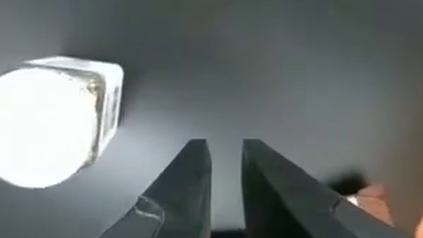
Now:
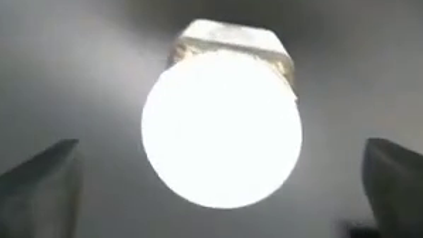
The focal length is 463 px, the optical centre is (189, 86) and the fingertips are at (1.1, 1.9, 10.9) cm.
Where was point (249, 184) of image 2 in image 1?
[54, 168]
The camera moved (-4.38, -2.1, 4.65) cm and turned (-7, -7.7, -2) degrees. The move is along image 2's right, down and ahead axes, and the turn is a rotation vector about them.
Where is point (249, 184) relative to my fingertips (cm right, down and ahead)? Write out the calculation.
In image 1: (54, 168)
Lens distortion: small
With the camera's turn undone = (54, 168) rotated by (7, 7.7, 2) degrees = (119, 106)
Parallax in x = 119 − 249 = -130 px
Pixels from centre = 119 − 189 = -70 px
Depth = (focal length × move right − pixels from centre × move ahead) / parallax = (463 × (-4.38) − (-70) × 4.65) / (-130) = (-2027.94 − (-325.5)) / (-130) = -1702.44 / (-130) = 13.1 cm
Right of the camera = (x − centre x) × depth / focal length = (249 − 189) × 13.1 / 463 = 1.7 cm
Down from the camera = (y − centre y) × depth / focal length = (184 − 86) × 13.1 / 463 = 2.8 cm
From the fingertips = (right, down, depth) − fingertips = (1.7, 2.8, 13.1) − (1.1, 1.9, 10.9) = (0.6, 0.9, 2.2) cm
Between the fingers? no
